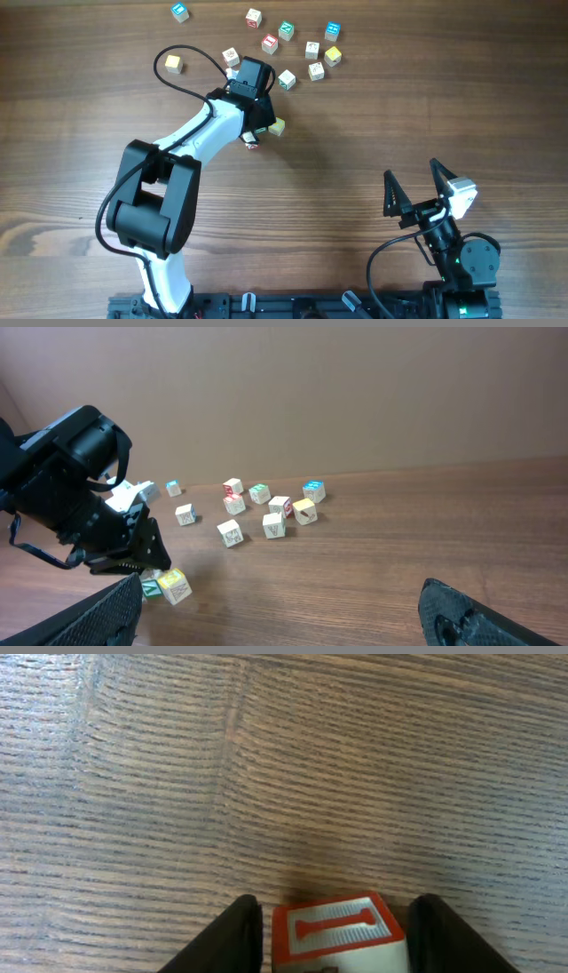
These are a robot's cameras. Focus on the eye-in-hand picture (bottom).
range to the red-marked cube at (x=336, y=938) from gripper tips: 5 millimeters.
